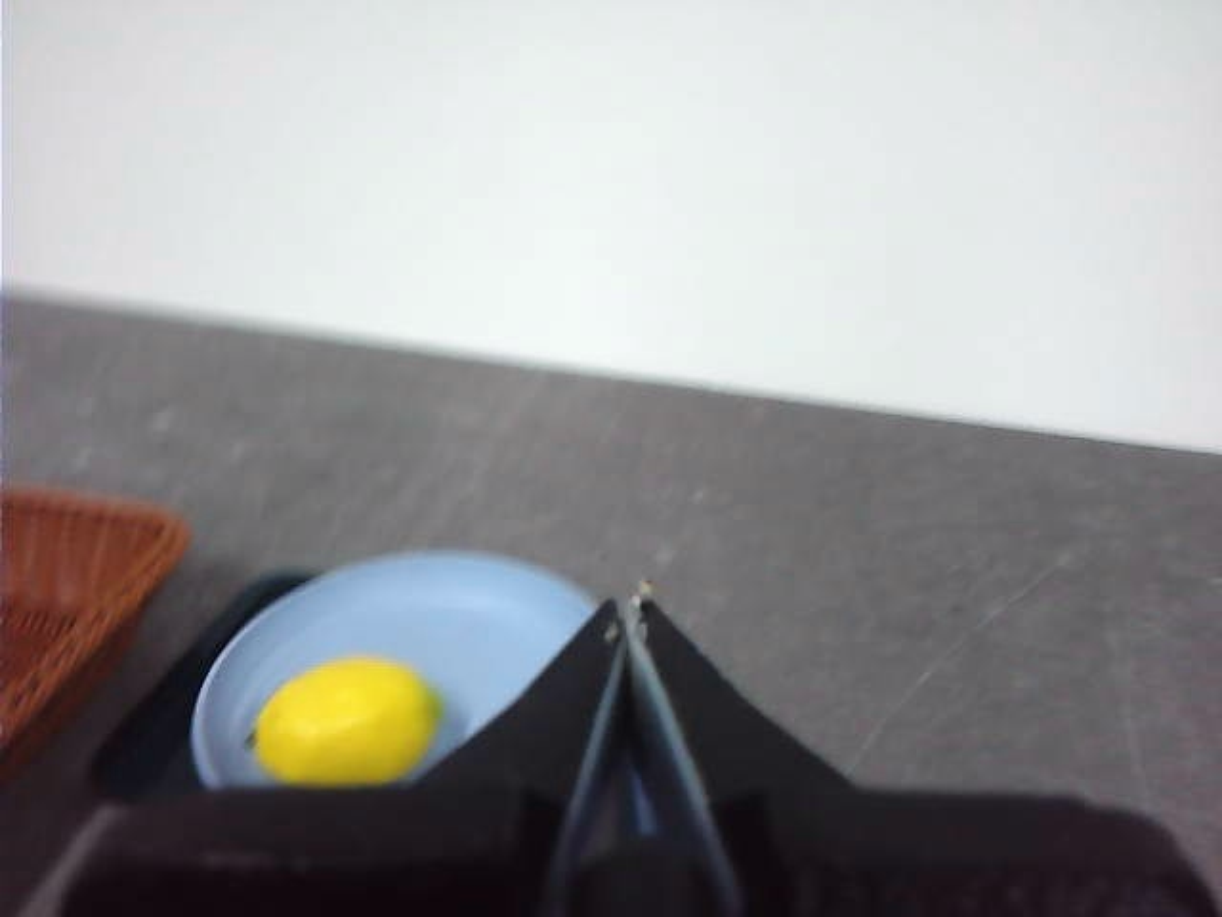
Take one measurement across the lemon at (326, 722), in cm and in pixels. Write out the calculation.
Physical size: about 7.5 cm
Edges: (256, 722), (438, 722)
Size in pixels = 438 - 256 = 182 px
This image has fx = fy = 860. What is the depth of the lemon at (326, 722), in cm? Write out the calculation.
Depth = focal length * physical size / size in pixels = 860 * 7.5 / 182 = 35.4 cm
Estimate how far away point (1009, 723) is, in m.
0.463
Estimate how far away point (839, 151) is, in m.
0.697
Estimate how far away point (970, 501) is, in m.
0.663
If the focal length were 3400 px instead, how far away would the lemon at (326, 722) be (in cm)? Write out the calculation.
Depth = focal length * physical size / size in pixels = 3400 * 7.5 / 182 = 140.1 cm
